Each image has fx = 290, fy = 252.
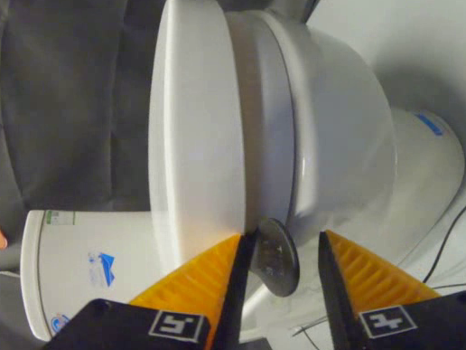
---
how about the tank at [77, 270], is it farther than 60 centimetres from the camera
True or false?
False.
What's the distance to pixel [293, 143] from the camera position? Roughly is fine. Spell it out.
Sixteen centimetres.
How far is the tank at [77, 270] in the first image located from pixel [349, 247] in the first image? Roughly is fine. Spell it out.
Fifty-two centimetres.
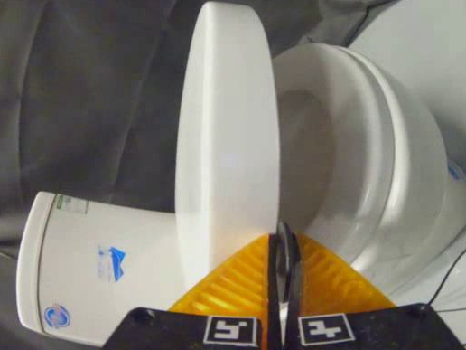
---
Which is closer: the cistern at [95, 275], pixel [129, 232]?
The cistern at [95, 275].
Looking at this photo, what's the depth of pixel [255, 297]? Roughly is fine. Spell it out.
Ten centimetres.
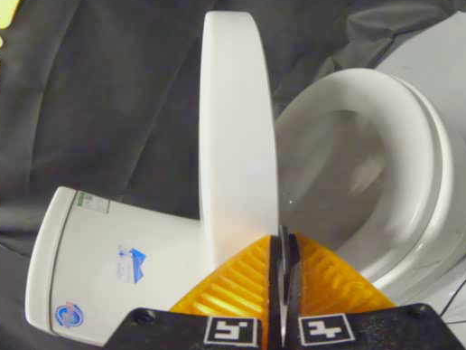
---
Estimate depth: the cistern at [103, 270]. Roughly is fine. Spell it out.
Forty-five centimetres.
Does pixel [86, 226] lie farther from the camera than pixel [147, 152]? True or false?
False.
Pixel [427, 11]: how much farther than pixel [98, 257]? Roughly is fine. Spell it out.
Nineteen centimetres.
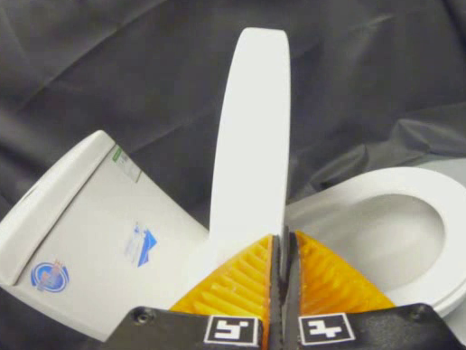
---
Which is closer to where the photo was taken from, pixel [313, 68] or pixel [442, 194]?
Pixel [442, 194].
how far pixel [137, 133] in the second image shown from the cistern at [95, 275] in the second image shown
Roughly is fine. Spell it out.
Seventy-one centimetres.
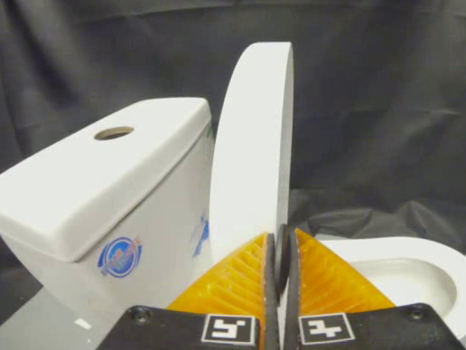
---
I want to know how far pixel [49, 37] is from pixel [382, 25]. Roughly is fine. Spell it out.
One hundred nineteen centimetres.
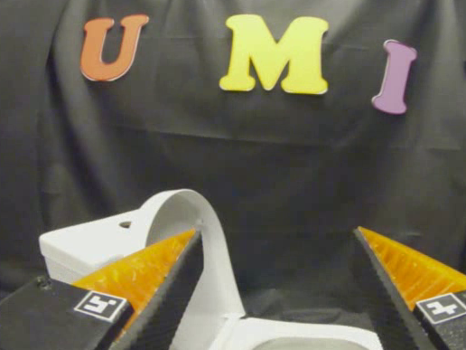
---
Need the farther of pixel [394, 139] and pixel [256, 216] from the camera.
Pixel [256, 216].
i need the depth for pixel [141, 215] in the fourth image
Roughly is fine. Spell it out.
Forty-nine centimetres.
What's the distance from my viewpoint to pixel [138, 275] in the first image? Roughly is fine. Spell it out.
Forty-nine centimetres.
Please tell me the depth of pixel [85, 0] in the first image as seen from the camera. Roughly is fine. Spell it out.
Sixty-six centimetres.
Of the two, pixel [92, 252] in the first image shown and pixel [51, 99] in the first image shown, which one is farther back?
Pixel [51, 99] in the first image shown.
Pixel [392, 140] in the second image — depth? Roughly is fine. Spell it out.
Twenty centimetres.
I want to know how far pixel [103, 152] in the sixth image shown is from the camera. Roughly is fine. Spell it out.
One hundred eighteen centimetres.
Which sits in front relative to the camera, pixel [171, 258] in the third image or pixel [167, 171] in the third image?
Pixel [171, 258] in the third image.
